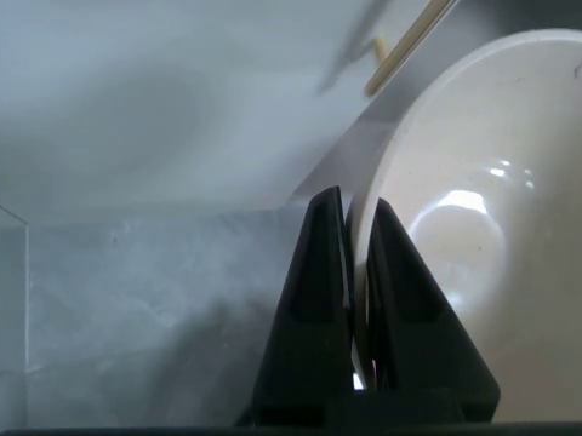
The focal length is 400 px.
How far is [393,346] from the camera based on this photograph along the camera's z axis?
71 mm

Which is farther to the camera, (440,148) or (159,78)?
(159,78)

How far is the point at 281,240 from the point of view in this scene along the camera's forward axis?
791 mm

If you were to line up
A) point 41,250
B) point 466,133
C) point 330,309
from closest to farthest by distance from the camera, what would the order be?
point 330,309 → point 466,133 → point 41,250

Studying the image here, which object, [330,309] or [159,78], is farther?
[159,78]

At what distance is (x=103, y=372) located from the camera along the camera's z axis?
0.66 metres

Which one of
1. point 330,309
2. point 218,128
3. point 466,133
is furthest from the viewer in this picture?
point 218,128

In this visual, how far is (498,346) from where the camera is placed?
0.513 ft

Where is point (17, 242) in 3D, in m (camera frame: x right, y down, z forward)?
(-0.410, 0.038, 0.625)

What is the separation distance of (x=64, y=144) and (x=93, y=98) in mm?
82

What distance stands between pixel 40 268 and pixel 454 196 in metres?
0.69

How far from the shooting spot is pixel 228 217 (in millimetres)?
772

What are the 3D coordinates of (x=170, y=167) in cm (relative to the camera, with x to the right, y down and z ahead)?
(-12.5, -5.2, 42.5)

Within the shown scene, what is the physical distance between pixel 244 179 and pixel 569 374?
1.387 feet

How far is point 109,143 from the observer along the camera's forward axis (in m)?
0.34

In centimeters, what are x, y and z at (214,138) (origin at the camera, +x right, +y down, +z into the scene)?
(-6.9, -7.2, 36.8)

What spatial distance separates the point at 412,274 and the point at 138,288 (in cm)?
68.6

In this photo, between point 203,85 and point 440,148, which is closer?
point 440,148

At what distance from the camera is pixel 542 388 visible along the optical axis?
0.468ft

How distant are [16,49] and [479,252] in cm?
24.9

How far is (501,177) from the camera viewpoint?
0.509 feet

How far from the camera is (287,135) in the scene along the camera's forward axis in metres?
0.39

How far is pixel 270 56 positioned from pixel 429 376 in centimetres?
23.0
